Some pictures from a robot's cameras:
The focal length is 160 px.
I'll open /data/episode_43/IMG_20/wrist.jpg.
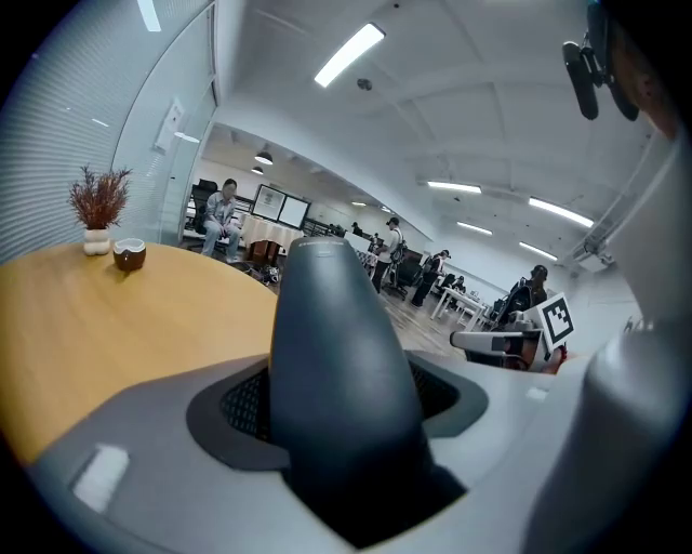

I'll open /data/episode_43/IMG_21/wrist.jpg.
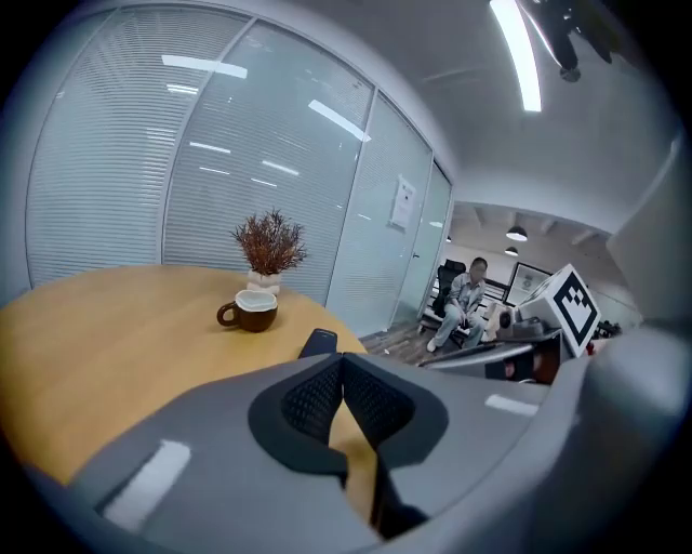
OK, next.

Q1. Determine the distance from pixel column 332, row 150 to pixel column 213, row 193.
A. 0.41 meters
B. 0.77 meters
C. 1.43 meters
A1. B.

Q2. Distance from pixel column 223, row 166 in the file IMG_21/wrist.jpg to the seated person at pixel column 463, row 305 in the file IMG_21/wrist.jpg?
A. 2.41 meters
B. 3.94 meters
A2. A.

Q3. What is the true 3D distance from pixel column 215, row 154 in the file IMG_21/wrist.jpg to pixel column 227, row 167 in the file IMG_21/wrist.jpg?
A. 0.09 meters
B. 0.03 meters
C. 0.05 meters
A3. A.

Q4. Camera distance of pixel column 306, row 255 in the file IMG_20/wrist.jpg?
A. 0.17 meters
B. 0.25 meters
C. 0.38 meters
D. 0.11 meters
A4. D.

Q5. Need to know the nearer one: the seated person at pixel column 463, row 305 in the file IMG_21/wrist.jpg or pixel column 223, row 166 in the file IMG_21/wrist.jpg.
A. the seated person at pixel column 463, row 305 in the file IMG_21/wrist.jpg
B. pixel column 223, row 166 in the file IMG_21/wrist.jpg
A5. B.

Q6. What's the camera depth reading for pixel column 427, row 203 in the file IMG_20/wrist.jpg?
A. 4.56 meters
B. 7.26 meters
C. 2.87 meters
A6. A.

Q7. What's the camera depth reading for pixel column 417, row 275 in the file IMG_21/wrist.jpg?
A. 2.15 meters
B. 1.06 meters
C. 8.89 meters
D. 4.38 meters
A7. A.

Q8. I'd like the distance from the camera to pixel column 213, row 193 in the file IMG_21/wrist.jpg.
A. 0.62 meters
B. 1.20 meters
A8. A.

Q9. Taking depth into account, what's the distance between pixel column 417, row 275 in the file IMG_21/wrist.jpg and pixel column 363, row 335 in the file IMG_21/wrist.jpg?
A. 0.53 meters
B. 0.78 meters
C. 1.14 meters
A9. C.

